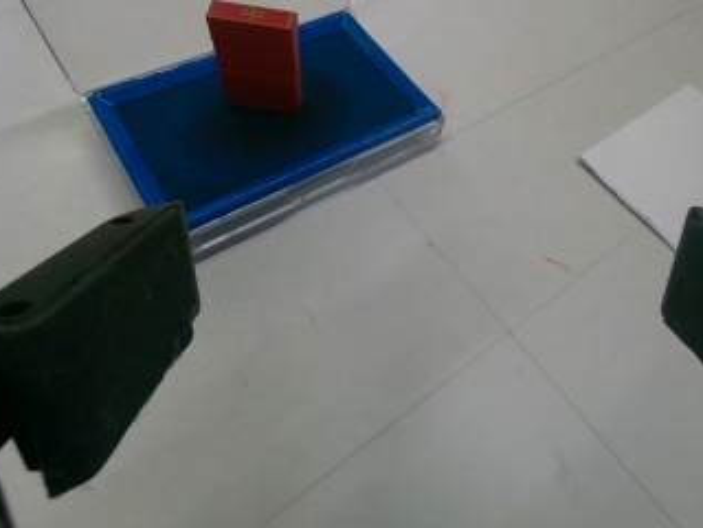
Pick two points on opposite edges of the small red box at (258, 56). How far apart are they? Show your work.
True size ≈ 3.2 cm
Endpoints: (218, 59), (297, 54)
Size in pixels = sqrt((297 - 218)^2 + (59 - 54)^2) = 79 px
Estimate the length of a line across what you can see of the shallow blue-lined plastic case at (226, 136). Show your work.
True size ≈ 13.0 cm
Endpoints: (133, 181), (388, 58)
Size in pixels = sqrt((388 - 133)^2 + (181 - 58)^2) = 283 px
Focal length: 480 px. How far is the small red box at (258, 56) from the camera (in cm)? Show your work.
Distance = focal length * true size / size in pixels = 480 * 3.2 / 79 = 19.4 cm
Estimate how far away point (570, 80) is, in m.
0.27
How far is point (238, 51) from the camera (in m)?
0.18
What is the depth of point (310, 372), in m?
0.17
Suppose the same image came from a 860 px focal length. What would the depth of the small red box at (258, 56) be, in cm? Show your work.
Distance = focal length * true size / size in pixels = 860 * 3.2 / 79 = 34.8 cm
